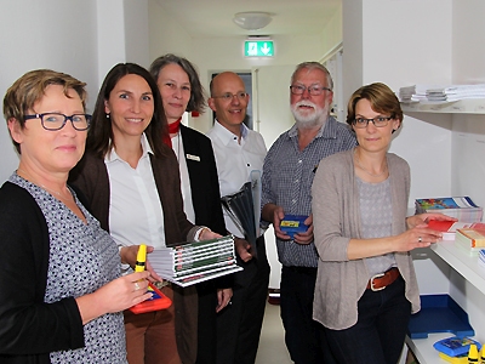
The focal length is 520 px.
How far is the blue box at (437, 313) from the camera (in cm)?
253.5
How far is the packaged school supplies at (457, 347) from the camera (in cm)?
224.4
